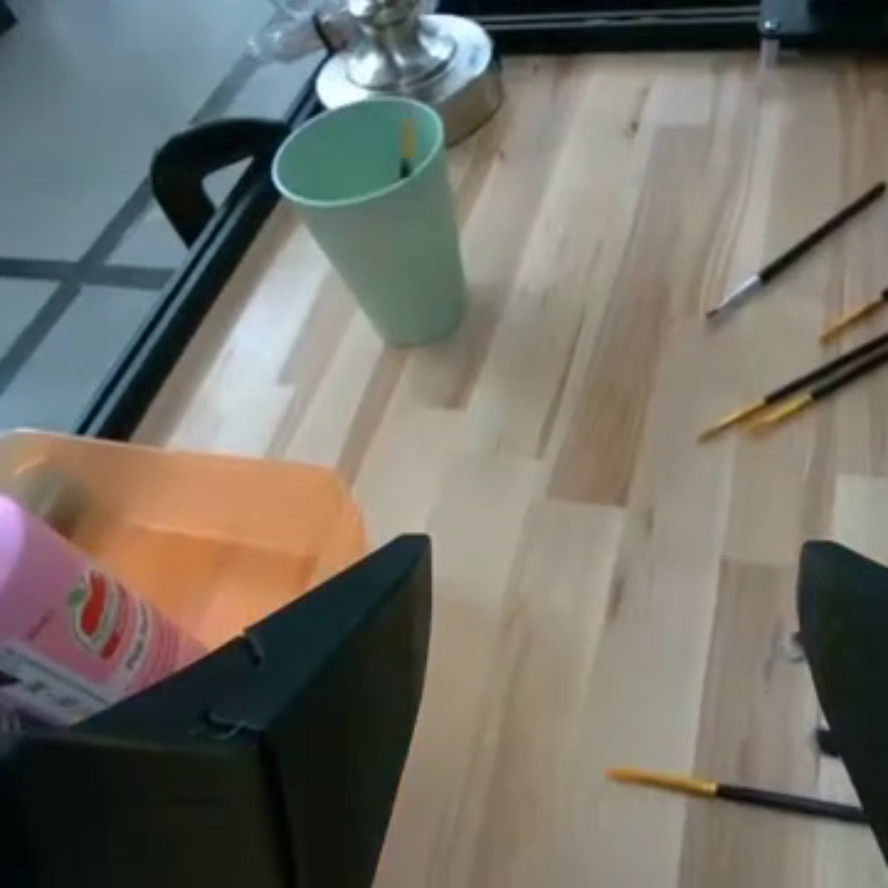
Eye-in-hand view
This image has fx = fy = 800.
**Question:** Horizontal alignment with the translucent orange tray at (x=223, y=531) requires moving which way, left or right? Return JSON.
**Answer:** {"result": "left"}

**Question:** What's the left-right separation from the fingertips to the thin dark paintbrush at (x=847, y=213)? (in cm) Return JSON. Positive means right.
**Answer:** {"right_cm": 15.4}

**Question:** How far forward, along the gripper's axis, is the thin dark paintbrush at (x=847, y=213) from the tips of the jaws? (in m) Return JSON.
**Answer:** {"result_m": 0.364}

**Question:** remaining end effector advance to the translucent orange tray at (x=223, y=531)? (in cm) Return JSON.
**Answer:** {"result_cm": 24.6}

